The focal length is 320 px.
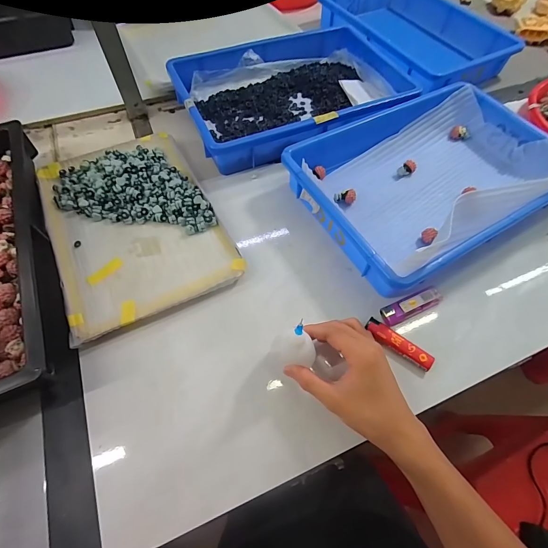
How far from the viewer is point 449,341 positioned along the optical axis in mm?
361

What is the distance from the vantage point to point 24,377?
0.28 meters

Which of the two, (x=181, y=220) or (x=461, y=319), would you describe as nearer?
(x=461, y=319)

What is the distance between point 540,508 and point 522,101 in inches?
28.61

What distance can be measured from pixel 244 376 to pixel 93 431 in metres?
0.15

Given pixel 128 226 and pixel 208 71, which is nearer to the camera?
pixel 128 226

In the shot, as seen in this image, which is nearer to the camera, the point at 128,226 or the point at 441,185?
the point at 128,226

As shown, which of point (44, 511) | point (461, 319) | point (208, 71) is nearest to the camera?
point (44, 511)

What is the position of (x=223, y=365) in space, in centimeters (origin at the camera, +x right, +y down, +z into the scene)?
(-5.4, 9.8, 33.9)

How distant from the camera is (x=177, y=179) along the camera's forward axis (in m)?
0.46

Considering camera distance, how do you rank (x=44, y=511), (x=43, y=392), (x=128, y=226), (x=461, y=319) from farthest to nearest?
(x=128, y=226) → (x=461, y=319) → (x=43, y=392) → (x=44, y=511)

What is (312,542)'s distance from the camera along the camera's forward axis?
408 millimetres

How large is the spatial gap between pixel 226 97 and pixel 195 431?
53.5 cm

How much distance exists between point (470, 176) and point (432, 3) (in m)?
0.52

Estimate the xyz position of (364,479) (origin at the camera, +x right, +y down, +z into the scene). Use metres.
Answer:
(0.122, 0.278, 0.432)

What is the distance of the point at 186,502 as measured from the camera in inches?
10.85

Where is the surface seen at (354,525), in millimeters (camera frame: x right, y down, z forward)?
(103, 325, 412)

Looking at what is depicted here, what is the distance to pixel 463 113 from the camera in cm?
53.3

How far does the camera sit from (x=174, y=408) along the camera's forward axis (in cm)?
31.7

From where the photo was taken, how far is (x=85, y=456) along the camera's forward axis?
0.974 feet

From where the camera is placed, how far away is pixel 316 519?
1.382 feet

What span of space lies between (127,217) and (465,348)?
1.472 feet

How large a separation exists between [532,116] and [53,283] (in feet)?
2.58
